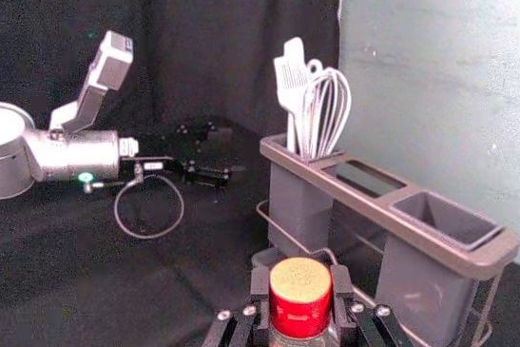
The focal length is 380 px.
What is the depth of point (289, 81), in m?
0.35
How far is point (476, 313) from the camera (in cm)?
39.3
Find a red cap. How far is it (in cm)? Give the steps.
Location: (300, 279)
Opposite edges: (300, 258), (300, 337)
Apparent size = 337 - 258 = 79 px
Physical size ≈ 2.9 cm
Distance from the camera = focal length * physical size / apparent size = 380 * 2.9 / 79 = 13.9 cm
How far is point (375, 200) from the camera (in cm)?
28.0
